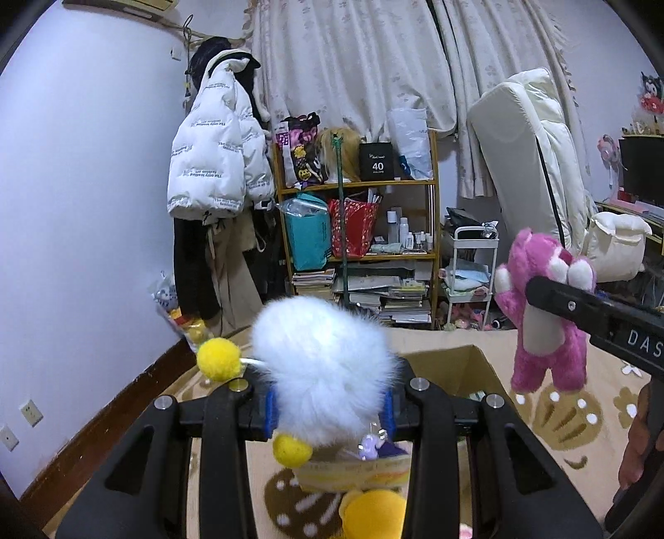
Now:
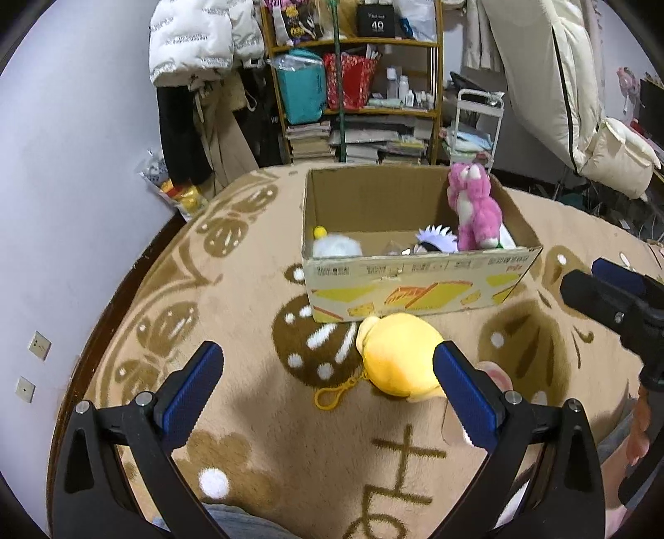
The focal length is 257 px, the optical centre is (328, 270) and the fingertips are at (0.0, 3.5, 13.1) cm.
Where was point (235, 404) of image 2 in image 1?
out of view
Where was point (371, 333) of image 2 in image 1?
[352, 505]
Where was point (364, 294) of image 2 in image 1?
[343, 479]
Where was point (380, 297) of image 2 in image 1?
[359, 480]
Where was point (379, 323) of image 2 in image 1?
[360, 497]
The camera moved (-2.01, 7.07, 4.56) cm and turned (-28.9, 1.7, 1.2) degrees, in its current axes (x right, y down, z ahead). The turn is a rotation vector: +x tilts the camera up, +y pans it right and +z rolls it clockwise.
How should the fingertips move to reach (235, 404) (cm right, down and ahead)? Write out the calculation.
Same point in image 1: out of view, so can't triangulate
Depth ~ 22.7 cm
Right of the camera ~ -9.6 cm
Down from the camera ~ 13.8 cm
Offset = (right, down, depth) - fingertips = (-9.6, 13.8, 22.7) - (0.0, 3.5, 13.1) = (-9.6, 10.3, 9.6) cm
If I closed now, would that point be between the fingertips? no
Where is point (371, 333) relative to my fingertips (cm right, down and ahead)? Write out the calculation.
Same point in image 1: (352, 505)
Lens distortion: too large to triangulate
Depth ~ 24.2 cm
Right of the camera ~ 4.2 cm
Down from the camera ~ 6.1 cm
Offset = (right, down, depth) - fingertips = (4.2, 6.1, 24.2) - (0.0, 3.5, 13.1) = (4.2, 2.6, 11.1) cm
If I closed now, would that point be between the fingertips? no
